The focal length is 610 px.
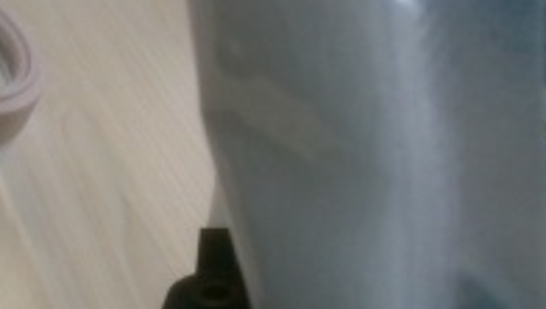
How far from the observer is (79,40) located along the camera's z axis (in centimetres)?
42.7

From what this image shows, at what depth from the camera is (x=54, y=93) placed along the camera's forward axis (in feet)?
1.189

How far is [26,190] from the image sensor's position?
0.943 feet

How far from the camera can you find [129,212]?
0.325 m

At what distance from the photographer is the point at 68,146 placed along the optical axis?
334 millimetres

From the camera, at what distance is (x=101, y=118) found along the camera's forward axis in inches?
14.77

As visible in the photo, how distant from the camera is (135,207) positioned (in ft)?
1.092

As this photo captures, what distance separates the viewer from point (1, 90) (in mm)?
173

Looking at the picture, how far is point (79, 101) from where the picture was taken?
372 millimetres
